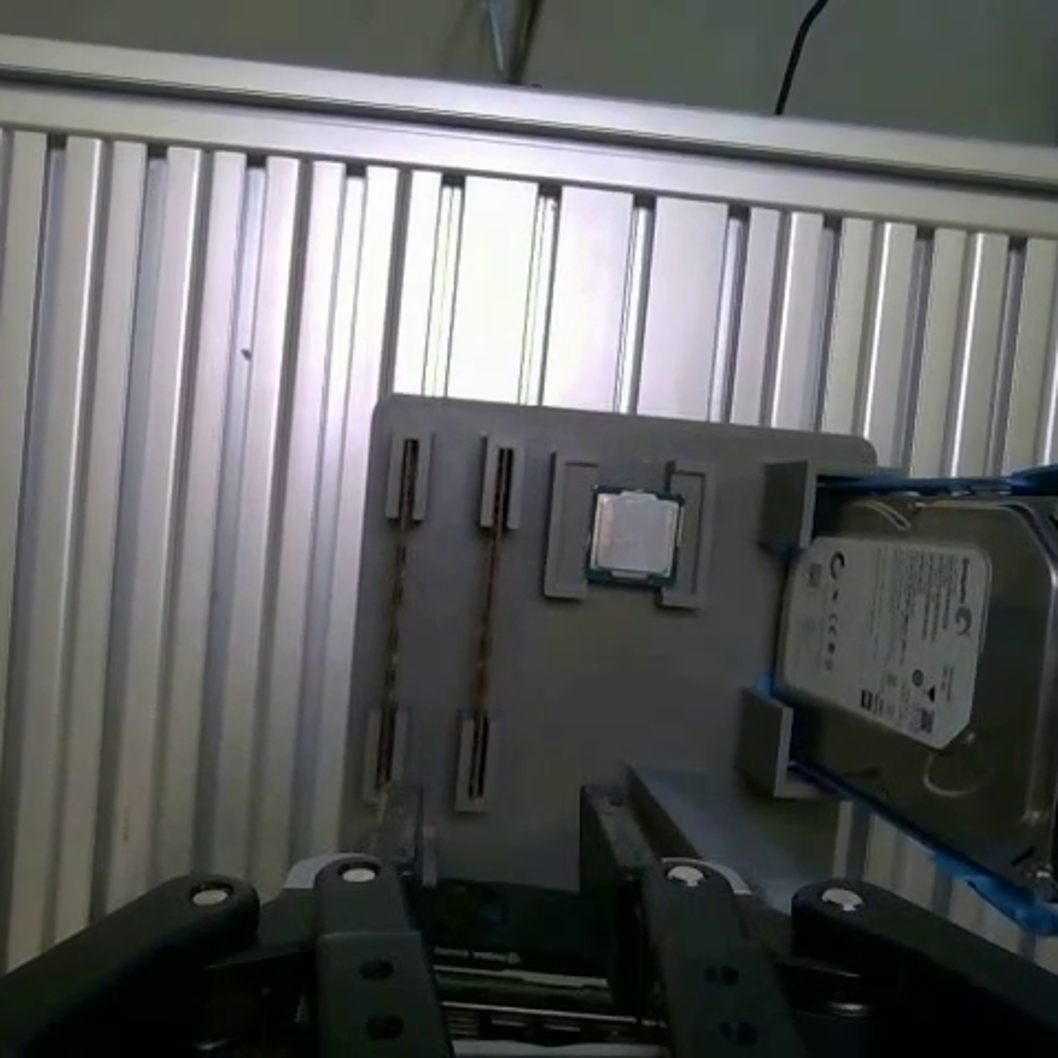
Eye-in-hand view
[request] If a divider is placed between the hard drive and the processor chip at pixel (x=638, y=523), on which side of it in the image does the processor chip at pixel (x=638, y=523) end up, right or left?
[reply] left
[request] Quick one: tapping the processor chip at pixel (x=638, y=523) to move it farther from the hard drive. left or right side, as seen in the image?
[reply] right
